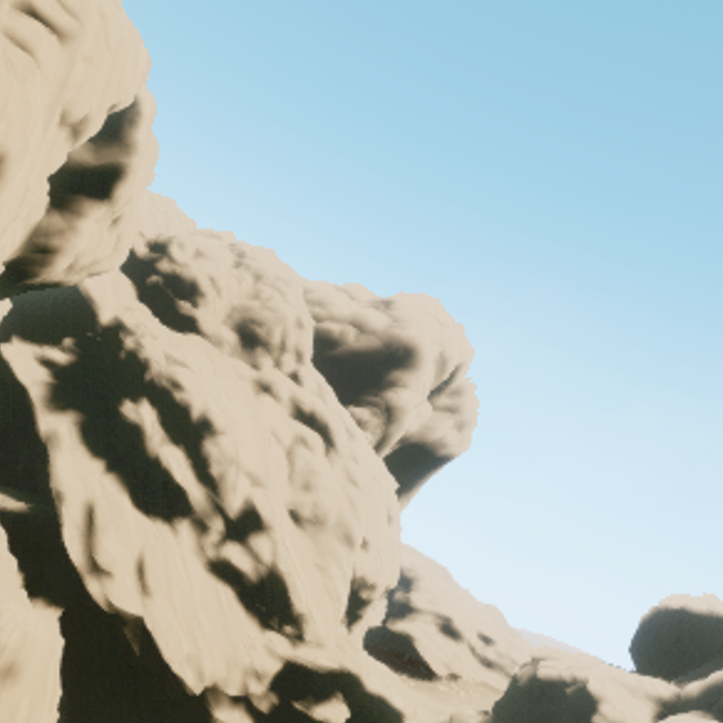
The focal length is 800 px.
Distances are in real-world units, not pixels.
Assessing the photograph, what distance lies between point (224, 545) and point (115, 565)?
22.3 feet

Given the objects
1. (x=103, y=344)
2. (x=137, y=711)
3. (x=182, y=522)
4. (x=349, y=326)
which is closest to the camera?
(x=137, y=711)

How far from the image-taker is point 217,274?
186ft

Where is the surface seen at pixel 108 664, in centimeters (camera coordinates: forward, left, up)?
(3470, 1150, -1385)

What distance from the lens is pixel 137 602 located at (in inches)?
1392

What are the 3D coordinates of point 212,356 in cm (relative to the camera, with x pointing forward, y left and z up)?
(5166, 928, -20)

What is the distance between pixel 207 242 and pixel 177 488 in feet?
81.5

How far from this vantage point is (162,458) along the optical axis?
138 feet

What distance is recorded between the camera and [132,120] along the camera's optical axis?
115 feet

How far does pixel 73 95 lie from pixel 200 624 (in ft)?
74.0

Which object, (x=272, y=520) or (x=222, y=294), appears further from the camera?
(x=222, y=294)

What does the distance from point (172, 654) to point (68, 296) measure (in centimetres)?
2318

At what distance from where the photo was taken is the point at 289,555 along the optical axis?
139ft

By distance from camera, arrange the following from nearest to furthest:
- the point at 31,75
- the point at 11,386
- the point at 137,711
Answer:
1. the point at 31,75
2. the point at 137,711
3. the point at 11,386

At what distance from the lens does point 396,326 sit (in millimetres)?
73782

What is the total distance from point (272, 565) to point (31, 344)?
59.5 feet

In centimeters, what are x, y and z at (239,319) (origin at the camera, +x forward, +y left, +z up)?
(5568, 808, 226)

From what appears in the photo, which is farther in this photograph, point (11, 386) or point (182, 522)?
point (11, 386)

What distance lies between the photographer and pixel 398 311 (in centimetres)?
7617

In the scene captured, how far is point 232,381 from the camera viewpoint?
167 feet

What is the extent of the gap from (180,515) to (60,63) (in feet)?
72.5

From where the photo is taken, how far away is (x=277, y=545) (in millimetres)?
42799

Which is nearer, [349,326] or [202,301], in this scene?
[202,301]
